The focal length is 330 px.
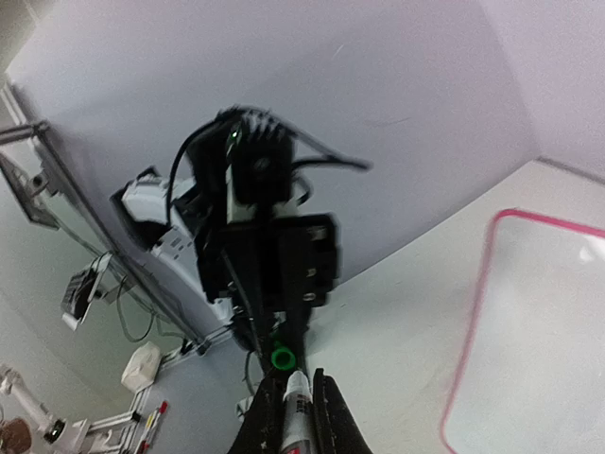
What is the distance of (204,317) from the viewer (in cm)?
82.4

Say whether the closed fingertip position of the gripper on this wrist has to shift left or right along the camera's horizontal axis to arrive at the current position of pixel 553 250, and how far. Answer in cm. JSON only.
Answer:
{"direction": "right", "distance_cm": 19.5}

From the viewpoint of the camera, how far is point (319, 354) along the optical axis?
60.7cm

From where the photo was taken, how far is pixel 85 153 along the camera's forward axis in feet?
2.11

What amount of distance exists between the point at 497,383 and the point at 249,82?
2.112 feet

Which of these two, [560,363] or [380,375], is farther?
[380,375]

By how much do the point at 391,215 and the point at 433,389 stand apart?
420 millimetres

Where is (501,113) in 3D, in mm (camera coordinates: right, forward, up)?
(493, 644, 275)

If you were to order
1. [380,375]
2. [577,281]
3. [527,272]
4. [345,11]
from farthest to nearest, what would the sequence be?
[345,11]
[380,375]
[527,272]
[577,281]

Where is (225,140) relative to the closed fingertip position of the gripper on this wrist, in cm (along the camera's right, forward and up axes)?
(-5.9, 15.7, 12.1)

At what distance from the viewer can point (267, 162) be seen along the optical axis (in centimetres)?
17.5

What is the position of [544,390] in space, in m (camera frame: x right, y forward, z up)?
(0.202, 0.189, -0.133)

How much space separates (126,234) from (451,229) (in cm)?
76.4

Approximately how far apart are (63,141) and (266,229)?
2.331ft

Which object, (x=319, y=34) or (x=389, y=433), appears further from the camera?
(x=319, y=34)

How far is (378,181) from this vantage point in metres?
0.70

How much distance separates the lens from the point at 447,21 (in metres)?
0.57

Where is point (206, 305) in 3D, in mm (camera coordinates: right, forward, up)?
(-232, 808, -201)

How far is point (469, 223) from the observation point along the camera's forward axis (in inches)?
25.85

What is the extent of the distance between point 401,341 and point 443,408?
15.8 cm

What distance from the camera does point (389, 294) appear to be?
63.4cm

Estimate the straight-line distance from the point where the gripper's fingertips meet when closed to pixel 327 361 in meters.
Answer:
0.53

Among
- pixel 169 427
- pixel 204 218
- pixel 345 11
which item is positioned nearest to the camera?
pixel 204 218

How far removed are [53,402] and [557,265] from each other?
208.7 centimetres

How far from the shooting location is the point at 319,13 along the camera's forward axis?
0.57 m

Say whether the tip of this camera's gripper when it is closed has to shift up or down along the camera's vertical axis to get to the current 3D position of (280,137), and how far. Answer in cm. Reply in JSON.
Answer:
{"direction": "up", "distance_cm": 9.8}

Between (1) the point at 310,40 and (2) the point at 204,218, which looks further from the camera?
(1) the point at 310,40
